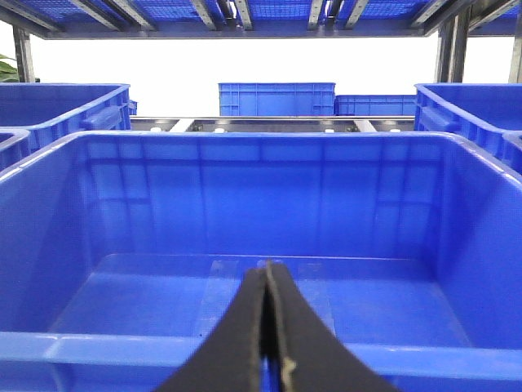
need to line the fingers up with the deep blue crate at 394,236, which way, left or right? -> Right
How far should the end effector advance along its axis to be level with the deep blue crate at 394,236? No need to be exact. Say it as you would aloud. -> Thirty-four centimetres
